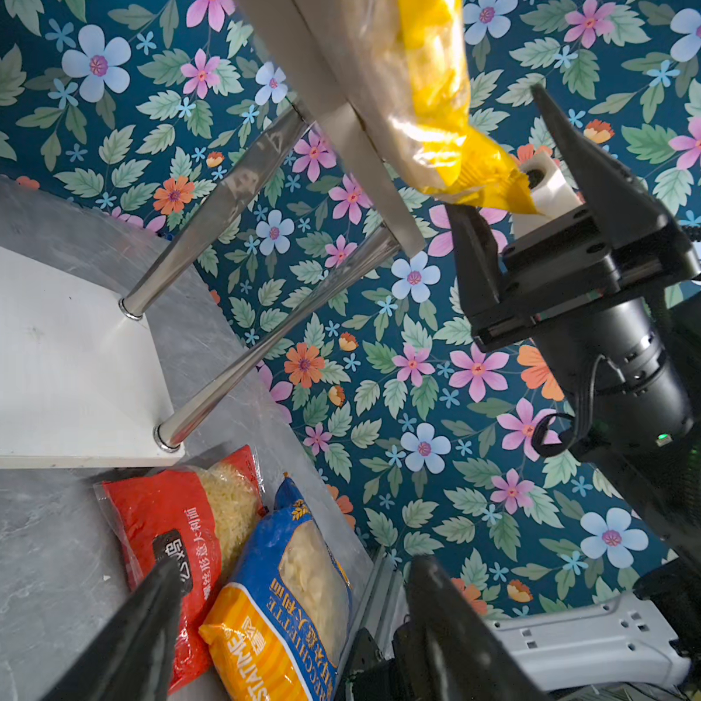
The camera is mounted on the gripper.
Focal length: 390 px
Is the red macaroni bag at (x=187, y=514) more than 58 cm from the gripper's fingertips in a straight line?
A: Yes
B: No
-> B
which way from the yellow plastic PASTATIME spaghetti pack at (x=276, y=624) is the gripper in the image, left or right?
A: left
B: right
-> B
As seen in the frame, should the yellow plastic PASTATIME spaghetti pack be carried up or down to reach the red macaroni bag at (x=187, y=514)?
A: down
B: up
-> B
